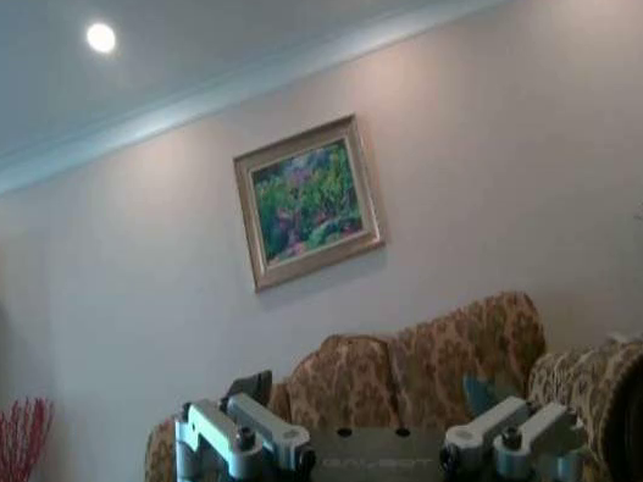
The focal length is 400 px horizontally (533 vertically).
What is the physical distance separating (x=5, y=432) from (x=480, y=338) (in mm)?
2539

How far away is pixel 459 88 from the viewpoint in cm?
241.8

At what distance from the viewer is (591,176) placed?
2231 millimetres

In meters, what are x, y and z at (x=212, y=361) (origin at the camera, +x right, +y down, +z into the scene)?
(-0.616, 0.518, 2.284)

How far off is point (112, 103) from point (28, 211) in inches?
29.31

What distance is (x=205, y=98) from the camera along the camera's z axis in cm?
259.6

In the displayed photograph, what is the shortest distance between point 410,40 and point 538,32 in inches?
31.46

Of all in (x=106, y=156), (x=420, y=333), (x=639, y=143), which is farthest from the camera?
(x=106, y=156)

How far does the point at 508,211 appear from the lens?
88.74 inches

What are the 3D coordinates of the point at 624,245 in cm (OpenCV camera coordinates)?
(171.5, 2.0, 213.8)

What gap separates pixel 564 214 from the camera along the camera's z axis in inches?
87.09

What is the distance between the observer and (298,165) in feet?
7.967

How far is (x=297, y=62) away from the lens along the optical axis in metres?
2.548

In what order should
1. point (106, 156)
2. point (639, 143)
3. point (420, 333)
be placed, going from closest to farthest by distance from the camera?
1. point (420, 333)
2. point (639, 143)
3. point (106, 156)

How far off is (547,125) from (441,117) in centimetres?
63.3

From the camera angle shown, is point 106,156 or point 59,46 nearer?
point 59,46

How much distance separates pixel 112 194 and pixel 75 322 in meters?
0.618

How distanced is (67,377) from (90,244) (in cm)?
59.9

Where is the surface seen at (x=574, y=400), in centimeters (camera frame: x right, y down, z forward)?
(89.0, 42.3, 133.1)

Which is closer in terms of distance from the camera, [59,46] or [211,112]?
[59,46]

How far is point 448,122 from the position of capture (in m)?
2.389

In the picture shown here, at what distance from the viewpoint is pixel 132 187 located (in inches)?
100.24

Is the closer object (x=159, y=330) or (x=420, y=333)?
(x=420, y=333)
